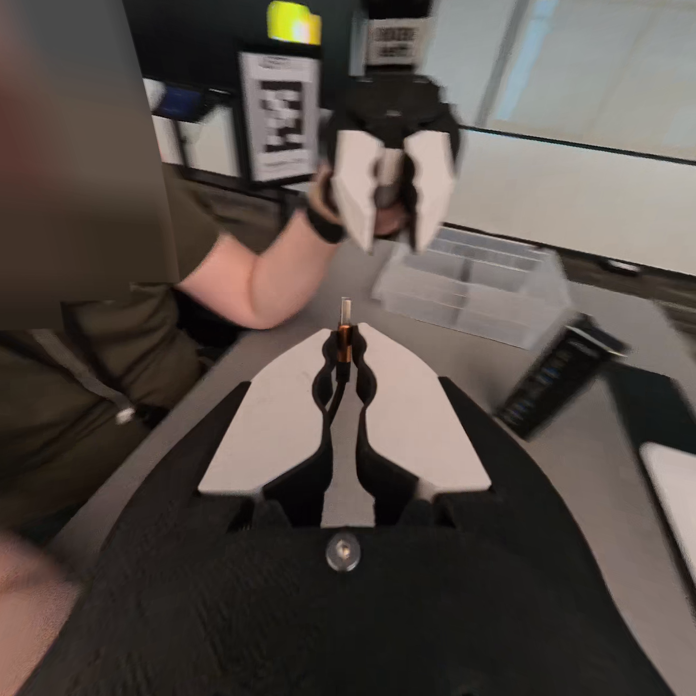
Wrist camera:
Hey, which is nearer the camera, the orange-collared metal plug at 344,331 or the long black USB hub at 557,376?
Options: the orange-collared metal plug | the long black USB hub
the orange-collared metal plug
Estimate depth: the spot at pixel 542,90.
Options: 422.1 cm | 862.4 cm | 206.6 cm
206.6 cm
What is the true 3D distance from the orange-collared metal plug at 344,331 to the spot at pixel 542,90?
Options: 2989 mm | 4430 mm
2989 mm
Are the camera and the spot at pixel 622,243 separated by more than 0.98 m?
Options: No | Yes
Yes
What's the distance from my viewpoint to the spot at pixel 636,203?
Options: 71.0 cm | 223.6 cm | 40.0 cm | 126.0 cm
223.6 cm
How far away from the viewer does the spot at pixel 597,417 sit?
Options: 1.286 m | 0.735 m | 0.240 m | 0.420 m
0.420 m
